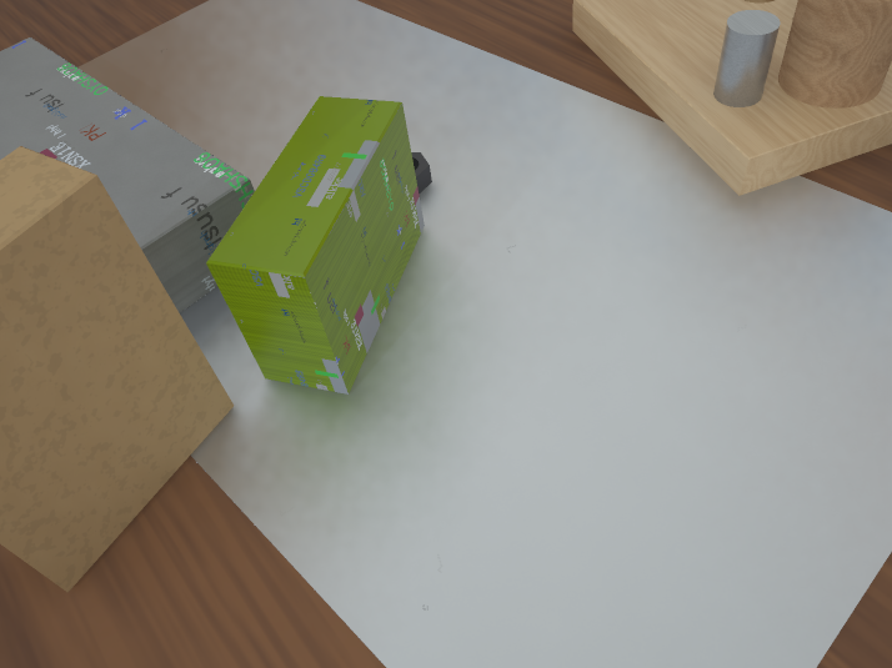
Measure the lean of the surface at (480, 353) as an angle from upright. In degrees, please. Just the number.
90
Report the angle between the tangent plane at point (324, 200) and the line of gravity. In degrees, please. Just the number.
90
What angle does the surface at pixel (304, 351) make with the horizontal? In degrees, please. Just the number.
90
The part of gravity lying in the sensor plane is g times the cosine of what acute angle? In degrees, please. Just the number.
50
